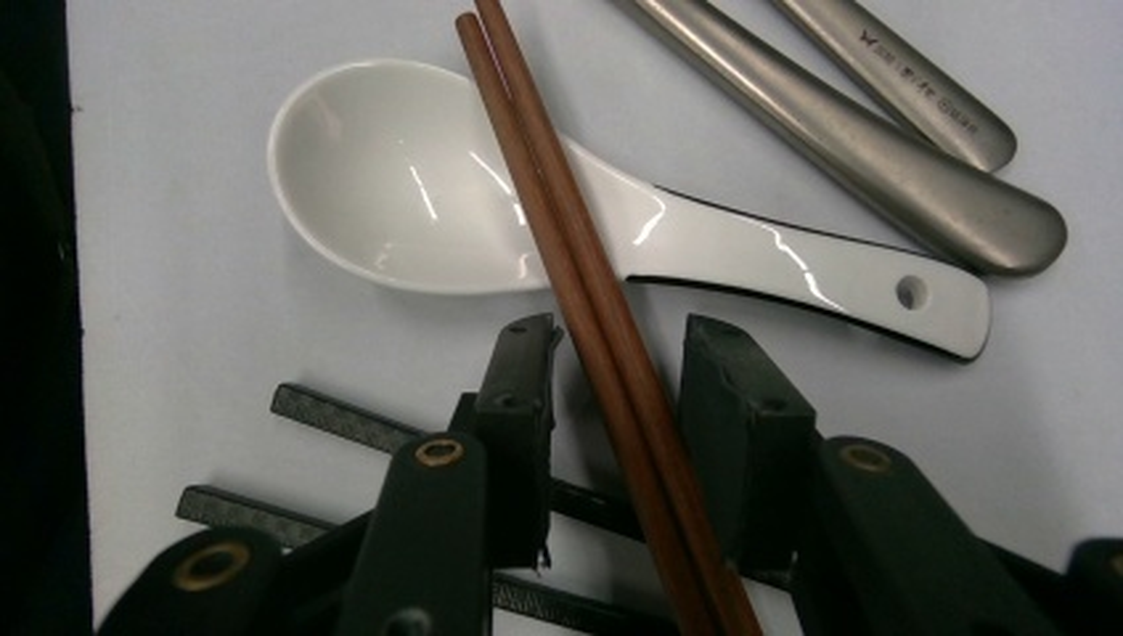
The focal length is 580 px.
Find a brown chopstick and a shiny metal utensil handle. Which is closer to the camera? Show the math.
Brown chopstick: pixel (650, 433), depth ≈ 8.5 cm
Shiny metal utensil handle: pixel (968, 215), depth ≈ 10.8 cm
Depths: 8.5 < 10.8
Answer: brown chopstick
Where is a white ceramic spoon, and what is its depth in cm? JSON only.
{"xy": [388, 170], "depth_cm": 10.8}
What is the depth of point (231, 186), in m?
0.123
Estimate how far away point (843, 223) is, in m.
0.114
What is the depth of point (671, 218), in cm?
10.4
